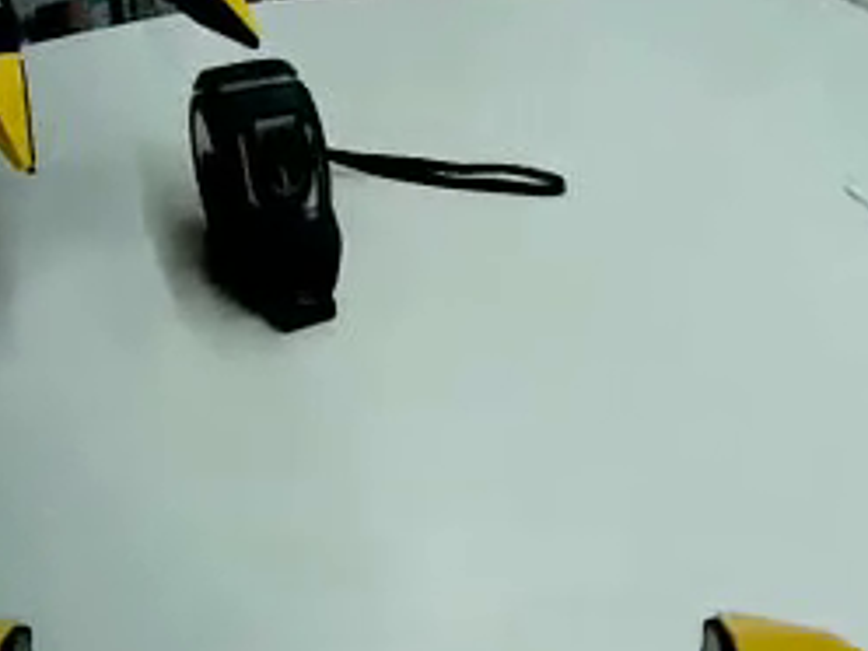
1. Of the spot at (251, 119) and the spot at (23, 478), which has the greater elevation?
the spot at (251, 119)
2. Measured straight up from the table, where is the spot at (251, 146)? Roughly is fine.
7 centimetres
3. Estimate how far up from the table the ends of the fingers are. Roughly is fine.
7 centimetres
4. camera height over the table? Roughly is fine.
20 centimetres
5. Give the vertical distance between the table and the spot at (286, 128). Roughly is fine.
7 centimetres
